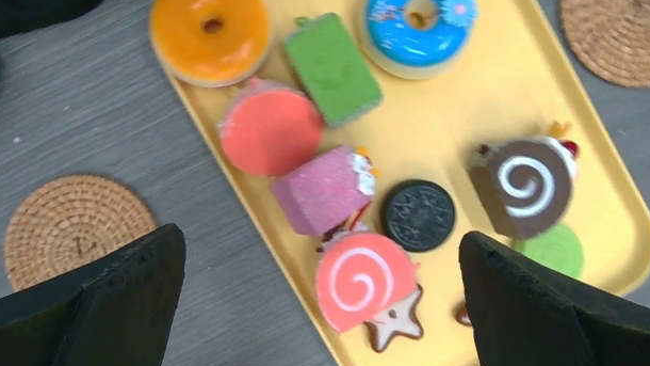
Prompt: Seen from behind a backlit sign showing this photo, does the green cube located at (x=328, y=62) appear to the right or left of the brown swirl roll?
Response: Right

Prompt: Suppose two copies of the orange donut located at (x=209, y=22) slid sideways at the same speed in opposite directions. Which way, right or left, is the one that exits the photo last going?
Response: Right

Prompt: Should someone push the orange donut rightward, as the camera sees it, to bring it within the gripper's reach?
Response: Yes

Prompt: If the arm must stay on the far side of the green cube located at (x=328, y=62) from the brown swirl roll, which side of the green cube located at (x=328, y=62) should it be on, left or right?
Response: Left

Prompt: If you spun the picture half a turn, which of the brown swirl roll or the orange donut would sit higher in the frame?
Response: The brown swirl roll

